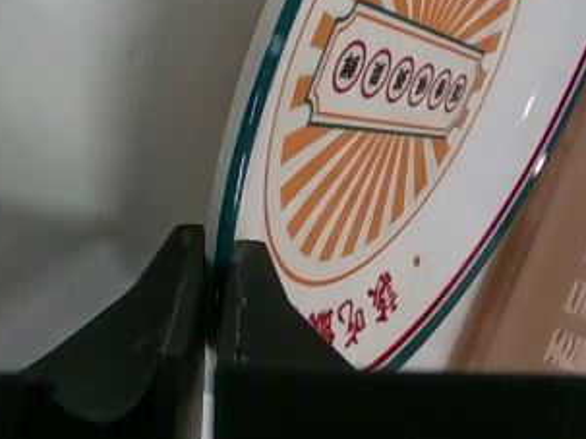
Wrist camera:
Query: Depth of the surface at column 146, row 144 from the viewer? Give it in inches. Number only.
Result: 5.8
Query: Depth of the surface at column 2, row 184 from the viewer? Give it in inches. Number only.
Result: 4.8
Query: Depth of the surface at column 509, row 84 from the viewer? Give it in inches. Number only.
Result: 10.2
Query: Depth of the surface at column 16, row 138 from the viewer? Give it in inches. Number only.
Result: 4.8
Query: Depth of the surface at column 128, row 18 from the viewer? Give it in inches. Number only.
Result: 5.2
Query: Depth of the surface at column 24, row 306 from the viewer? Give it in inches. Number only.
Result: 5.3
